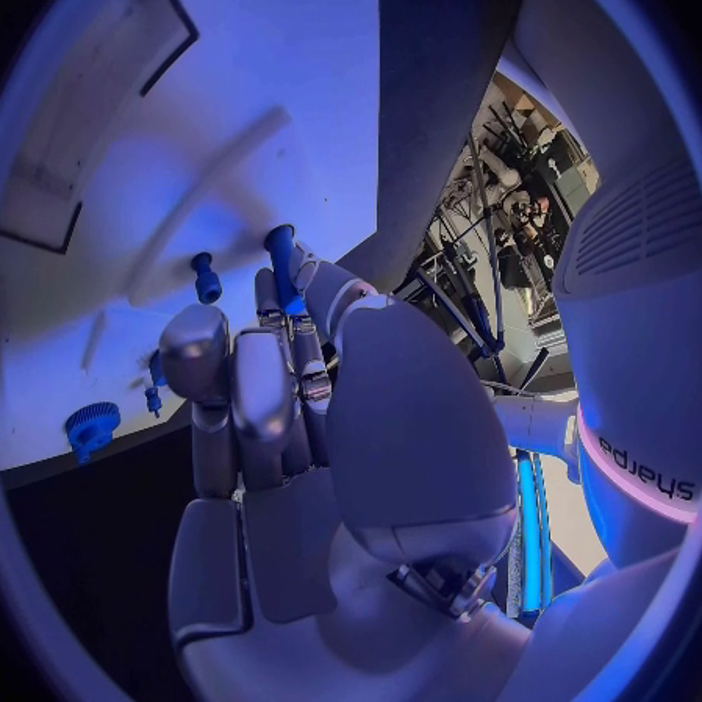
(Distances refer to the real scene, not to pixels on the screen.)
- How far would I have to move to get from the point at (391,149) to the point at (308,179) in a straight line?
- ~7.0 cm
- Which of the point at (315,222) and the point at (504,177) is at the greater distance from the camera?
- The farther one is the point at (504,177).
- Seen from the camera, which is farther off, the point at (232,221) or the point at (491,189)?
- Looks like the point at (491,189).
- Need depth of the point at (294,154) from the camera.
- Depth: 8.5 cm.
